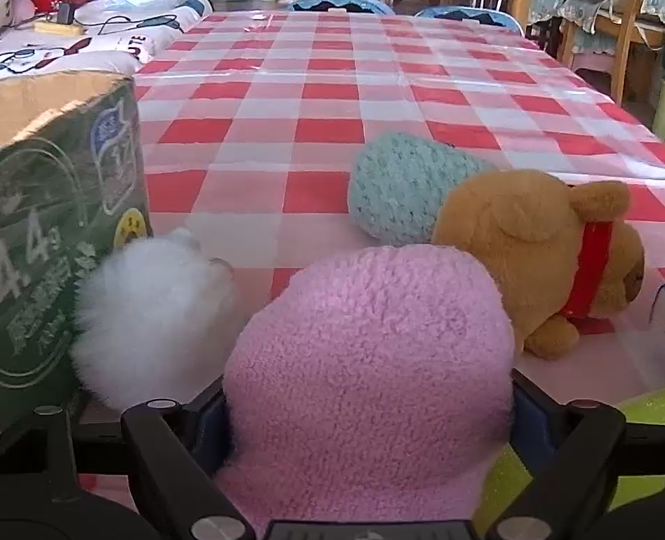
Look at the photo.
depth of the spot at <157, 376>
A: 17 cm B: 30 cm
A
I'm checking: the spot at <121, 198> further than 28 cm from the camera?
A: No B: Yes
A
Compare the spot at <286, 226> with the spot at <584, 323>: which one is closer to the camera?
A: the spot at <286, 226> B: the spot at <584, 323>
B
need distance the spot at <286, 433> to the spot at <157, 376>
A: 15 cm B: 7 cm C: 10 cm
B
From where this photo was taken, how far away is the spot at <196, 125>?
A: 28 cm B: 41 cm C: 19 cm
B
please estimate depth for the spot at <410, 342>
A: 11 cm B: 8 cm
A
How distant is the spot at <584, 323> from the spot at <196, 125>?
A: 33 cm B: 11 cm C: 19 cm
A
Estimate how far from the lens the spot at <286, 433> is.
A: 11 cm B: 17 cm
A
